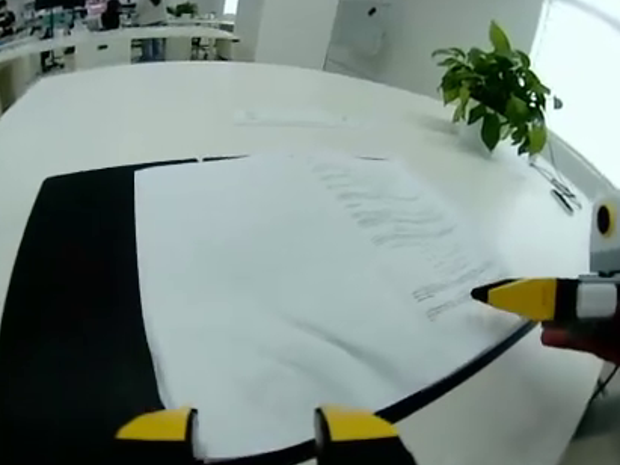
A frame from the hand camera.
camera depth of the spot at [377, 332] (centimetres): 21.1
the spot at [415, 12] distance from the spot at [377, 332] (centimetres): 320.2
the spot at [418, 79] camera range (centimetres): 260.1
